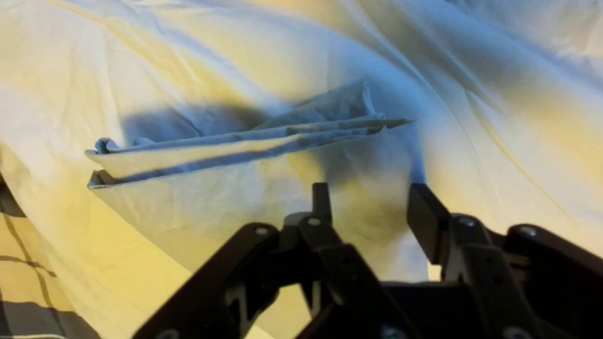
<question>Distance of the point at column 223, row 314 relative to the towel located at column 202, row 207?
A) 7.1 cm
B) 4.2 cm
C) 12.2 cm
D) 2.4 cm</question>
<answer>C</answer>
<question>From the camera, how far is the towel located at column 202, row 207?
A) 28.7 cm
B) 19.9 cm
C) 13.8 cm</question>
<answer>B</answer>
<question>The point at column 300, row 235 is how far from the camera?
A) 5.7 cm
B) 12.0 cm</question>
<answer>B</answer>
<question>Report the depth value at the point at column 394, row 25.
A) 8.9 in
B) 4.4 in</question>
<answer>A</answer>
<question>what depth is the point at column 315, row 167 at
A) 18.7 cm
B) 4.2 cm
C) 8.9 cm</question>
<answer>A</answer>
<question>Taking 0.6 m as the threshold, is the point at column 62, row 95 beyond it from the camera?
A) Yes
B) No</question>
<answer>B</answer>
